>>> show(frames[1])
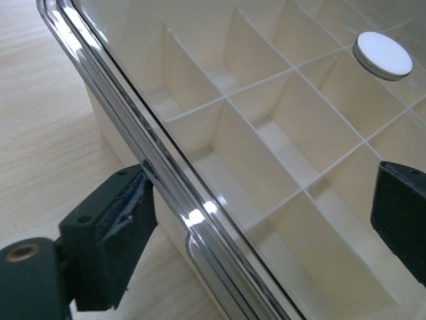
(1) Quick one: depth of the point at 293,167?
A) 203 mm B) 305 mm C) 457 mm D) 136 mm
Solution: A) 203 mm
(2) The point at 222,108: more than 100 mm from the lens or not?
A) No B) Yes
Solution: B) Yes
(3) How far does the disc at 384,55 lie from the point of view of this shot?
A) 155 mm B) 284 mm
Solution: A) 155 mm
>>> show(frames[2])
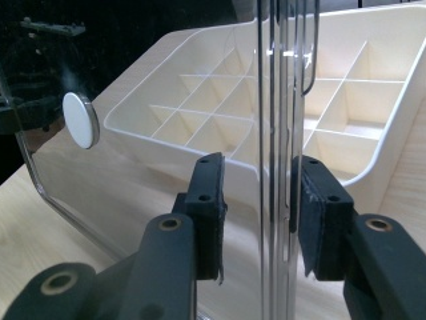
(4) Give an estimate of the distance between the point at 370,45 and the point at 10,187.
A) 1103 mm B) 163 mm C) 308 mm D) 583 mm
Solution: D) 583 mm
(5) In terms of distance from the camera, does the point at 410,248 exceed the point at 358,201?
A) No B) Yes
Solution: A) No
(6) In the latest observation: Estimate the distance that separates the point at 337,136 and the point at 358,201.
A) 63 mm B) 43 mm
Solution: A) 63 mm
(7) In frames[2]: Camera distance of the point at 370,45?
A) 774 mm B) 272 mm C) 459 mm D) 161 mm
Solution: B) 272 mm
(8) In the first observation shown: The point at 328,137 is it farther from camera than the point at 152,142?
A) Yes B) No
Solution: A) Yes
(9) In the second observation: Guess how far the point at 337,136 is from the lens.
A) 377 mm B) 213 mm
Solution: B) 213 mm
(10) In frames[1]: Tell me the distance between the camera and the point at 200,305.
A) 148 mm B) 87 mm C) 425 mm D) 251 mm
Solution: A) 148 mm
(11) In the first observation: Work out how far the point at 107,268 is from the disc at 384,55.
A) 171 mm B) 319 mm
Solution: A) 171 mm
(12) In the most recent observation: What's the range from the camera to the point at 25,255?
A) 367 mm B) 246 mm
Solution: A) 367 mm
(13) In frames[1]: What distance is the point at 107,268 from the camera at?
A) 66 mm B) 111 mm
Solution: A) 66 mm
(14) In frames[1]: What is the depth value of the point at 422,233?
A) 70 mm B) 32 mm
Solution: A) 70 mm
